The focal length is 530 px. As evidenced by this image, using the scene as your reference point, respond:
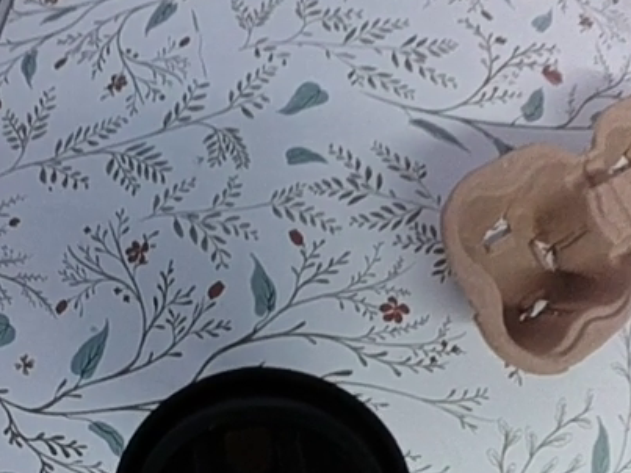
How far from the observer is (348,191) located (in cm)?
29.3

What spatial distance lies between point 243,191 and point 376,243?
0.254 ft

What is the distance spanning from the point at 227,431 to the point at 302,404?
0.022 meters

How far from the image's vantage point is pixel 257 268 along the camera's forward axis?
0.275m

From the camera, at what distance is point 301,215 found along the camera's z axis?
0.941 feet

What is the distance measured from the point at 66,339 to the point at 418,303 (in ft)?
0.612

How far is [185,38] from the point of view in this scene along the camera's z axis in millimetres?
322

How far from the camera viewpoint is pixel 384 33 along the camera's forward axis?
1.091ft

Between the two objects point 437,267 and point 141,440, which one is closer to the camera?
point 141,440

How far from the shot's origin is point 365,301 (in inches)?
10.77

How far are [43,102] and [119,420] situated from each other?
203 mm

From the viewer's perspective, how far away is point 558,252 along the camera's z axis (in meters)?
0.282

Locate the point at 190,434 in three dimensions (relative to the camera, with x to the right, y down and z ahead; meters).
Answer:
(-0.033, 0.053, 0.134)

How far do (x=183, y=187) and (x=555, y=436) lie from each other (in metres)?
0.246

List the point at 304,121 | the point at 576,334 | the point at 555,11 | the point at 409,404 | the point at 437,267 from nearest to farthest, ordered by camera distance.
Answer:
the point at 576,334 → the point at 409,404 → the point at 437,267 → the point at 304,121 → the point at 555,11

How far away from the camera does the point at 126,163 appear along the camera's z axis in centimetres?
29.1

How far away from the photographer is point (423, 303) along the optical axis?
0.904 feet

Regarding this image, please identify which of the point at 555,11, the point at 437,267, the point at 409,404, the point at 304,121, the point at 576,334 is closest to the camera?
the point at 576,334

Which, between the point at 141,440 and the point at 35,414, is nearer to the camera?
the point at 141,440

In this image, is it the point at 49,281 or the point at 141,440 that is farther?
the point at 49,281

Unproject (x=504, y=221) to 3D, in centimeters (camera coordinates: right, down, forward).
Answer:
(10.8, -0.9, 29.1)

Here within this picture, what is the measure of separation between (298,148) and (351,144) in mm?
31

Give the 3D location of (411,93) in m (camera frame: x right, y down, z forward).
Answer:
(0.060, -0.088, 0.318)
